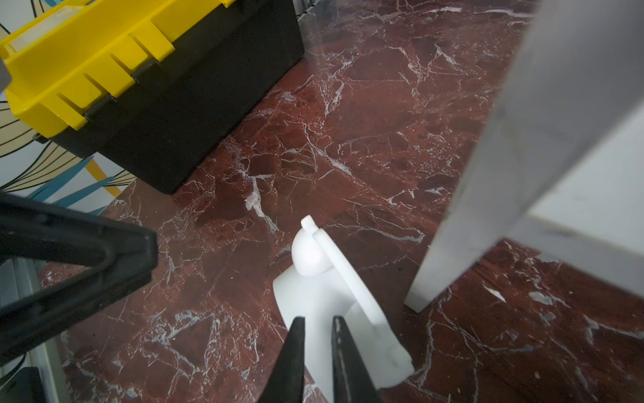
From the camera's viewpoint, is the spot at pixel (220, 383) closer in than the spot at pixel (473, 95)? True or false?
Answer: True
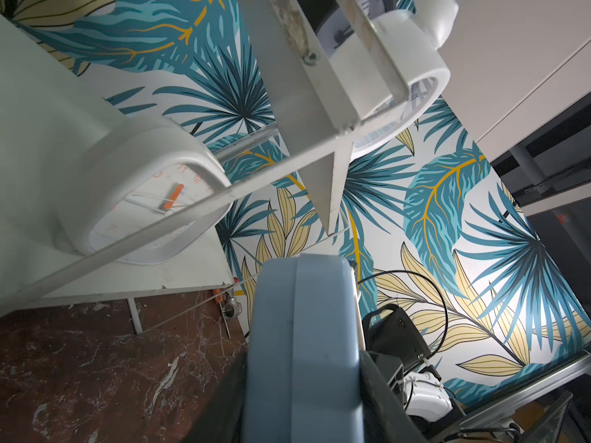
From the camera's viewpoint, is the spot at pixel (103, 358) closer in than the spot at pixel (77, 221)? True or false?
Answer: False
